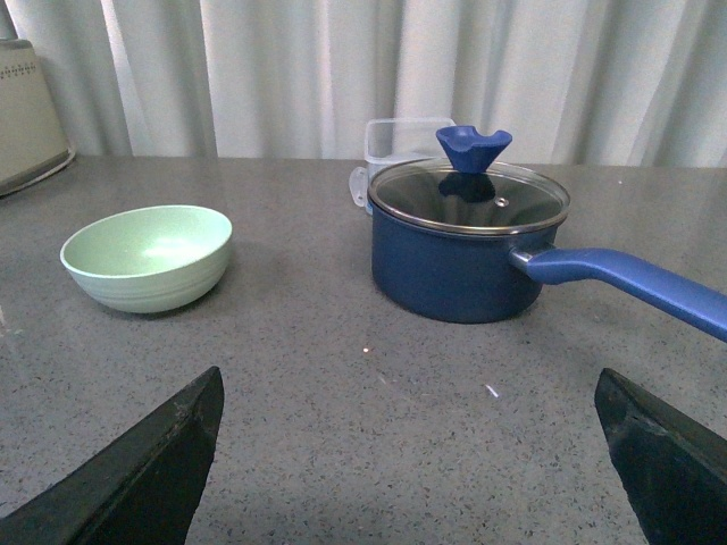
hand lateral shift for the green bowl at column 144, row 260 (m; count right as positive): -0.219
fingers to the green bowl at column 144, row 260 forward along the gripper's axis (m): 0.306
